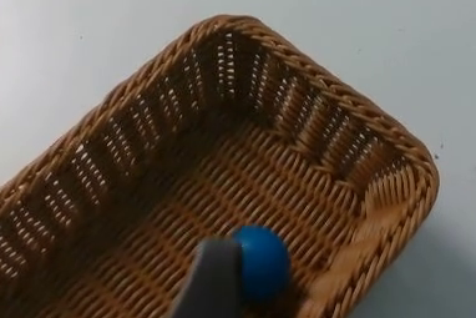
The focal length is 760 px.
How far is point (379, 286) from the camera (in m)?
0.497
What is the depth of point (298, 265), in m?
0.490
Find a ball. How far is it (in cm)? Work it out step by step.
Position in the image: (259, 262)
Opposite edges: (257, 226), (270, 300)
Apparent size = √((270 - 257)² + (300 - 226)²) = 75 px
Real size ≈ 4.4 cm
Distance from the camera = focal length · real size / apparent size = 760 · 4.4 / 75 = 44.6 cm
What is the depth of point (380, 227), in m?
0.468
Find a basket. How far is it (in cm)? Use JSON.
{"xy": [312, 66], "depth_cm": 50.6}
